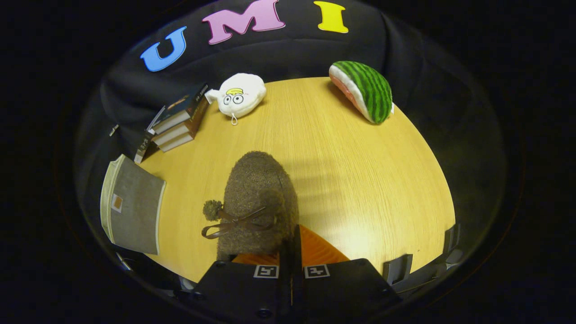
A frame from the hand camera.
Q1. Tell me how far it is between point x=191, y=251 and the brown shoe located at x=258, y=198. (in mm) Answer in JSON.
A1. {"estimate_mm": 271}

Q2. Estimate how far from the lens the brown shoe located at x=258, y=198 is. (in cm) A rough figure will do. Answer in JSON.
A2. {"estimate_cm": 13}

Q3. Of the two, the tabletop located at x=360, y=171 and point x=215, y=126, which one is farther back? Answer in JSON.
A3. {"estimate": "point x=215, y=126"}

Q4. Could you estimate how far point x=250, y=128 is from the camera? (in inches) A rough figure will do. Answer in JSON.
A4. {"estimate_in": 15}

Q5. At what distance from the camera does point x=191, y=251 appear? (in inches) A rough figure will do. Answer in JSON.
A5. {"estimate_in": 8}

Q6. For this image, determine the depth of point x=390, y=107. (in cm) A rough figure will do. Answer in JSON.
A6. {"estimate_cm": 28}

